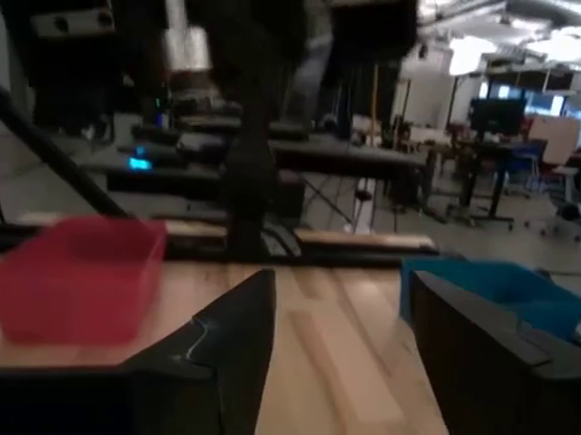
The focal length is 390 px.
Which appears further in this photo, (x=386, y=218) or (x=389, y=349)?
(x=386, y=218)

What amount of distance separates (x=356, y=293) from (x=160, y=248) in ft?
0.85

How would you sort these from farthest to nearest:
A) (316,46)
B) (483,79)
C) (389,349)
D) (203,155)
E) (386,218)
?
(483,79), (386,218), (203,155), (389,349), (316,46)

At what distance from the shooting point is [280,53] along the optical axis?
0.17 meters

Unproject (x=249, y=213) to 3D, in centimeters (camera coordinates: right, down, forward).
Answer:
(-5.9, -0.6, 58.1)

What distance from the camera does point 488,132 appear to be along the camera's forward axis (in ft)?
13.32

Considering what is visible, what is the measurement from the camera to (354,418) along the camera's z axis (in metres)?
0.31

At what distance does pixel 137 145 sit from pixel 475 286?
0.87 m

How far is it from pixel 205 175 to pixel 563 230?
4.81m

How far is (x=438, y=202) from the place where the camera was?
4.87 m

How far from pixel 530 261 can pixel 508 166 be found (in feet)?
4.74

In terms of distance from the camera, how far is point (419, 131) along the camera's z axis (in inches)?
198.25

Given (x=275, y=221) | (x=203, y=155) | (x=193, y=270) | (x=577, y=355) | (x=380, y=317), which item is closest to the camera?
(x=577, y=355)

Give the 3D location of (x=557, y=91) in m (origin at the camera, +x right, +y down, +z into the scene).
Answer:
(3.344, -1.587, 4.768)

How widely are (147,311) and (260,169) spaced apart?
0.23 metres

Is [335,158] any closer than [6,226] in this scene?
No

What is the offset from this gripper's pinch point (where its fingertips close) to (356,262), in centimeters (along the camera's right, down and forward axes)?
(9.0, 5.3, 51.1)

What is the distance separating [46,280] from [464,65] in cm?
559.3

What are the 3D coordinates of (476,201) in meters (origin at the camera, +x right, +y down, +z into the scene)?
(2.355, -0.208, 4.879)

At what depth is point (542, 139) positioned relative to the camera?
481.2cm

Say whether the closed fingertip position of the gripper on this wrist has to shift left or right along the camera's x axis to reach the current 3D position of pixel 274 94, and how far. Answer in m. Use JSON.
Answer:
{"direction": "left", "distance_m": 0.022}

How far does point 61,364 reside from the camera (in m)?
0.34

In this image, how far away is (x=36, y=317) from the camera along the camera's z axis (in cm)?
34.0

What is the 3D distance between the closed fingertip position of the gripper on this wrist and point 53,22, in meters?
0.18

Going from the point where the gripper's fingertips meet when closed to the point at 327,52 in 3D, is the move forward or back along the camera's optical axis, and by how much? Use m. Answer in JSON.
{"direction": "forward", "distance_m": 0.082}

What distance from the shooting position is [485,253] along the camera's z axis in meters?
3.42

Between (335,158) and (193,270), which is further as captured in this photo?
(335,158)
